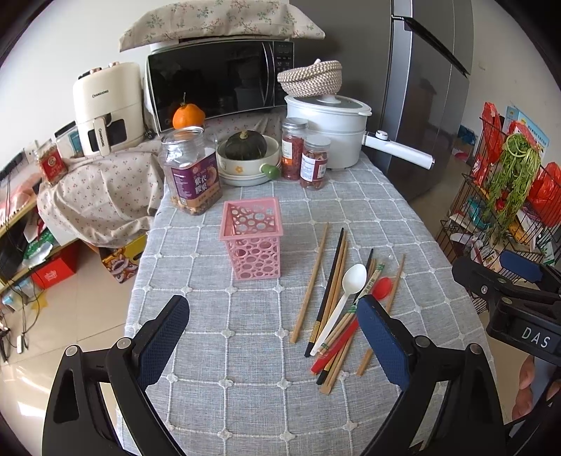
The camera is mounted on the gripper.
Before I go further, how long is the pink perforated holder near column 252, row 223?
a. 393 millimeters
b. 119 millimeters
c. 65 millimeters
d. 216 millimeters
b
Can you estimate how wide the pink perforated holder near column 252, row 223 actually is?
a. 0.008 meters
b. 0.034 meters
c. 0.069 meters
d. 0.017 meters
c
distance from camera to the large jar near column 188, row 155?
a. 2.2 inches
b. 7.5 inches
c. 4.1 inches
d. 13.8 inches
d
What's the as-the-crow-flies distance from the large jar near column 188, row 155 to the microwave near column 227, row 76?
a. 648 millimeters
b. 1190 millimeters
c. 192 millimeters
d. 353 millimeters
d
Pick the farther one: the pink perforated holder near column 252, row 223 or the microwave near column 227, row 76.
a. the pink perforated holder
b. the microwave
b
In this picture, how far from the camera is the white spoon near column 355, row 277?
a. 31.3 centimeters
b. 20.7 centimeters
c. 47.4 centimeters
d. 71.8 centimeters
a
